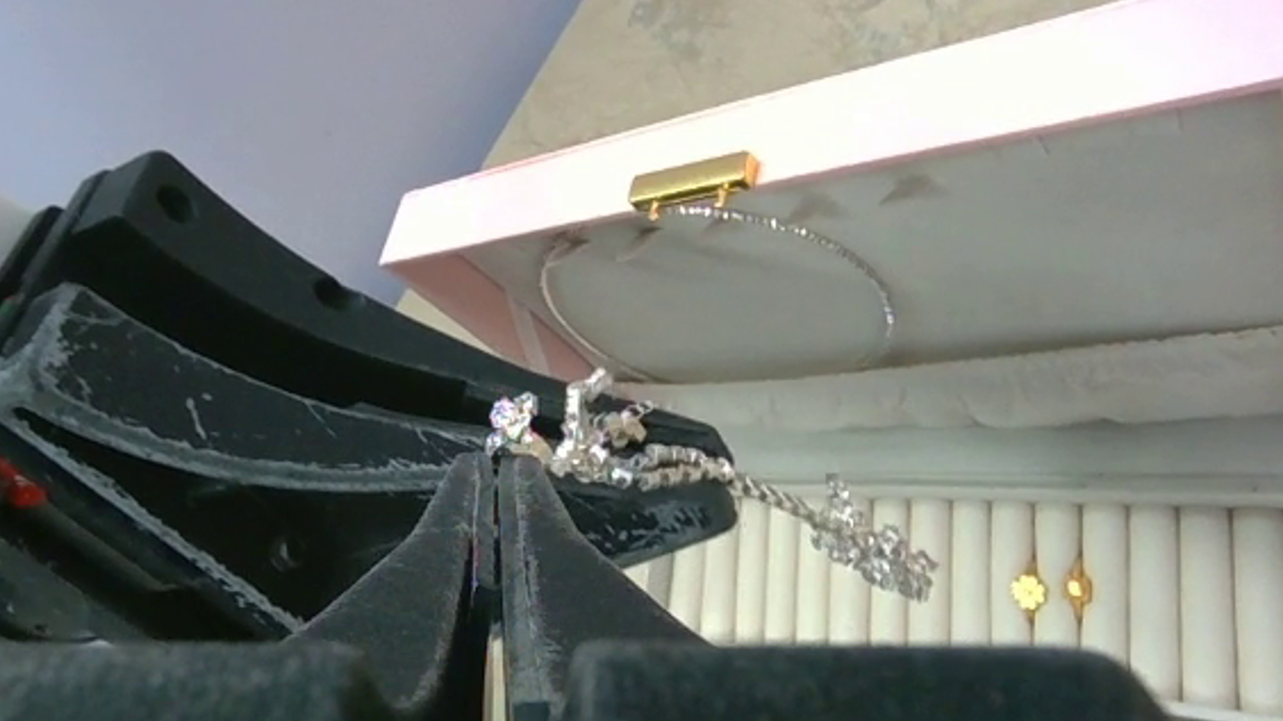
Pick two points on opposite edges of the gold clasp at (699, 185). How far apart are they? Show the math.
Actual size ≈ 3.2 cm
Edge pixels: (630, 202), (756, 172)
Size in pixels = √((756 − 630)² + (202 − 172)²) = 130 px
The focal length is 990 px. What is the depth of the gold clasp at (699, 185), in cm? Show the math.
Distance = focal length × actual size / size in pixels = 990 × 3.2 / 130 = 24.4 cm
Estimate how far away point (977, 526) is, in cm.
34.0
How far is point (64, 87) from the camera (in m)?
0.535
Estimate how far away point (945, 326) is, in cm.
29.2
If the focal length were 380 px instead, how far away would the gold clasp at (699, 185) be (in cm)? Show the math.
Distance = focal length × actual size / size in pixels = 380 × 3.2 / 130 = 9.4 cm
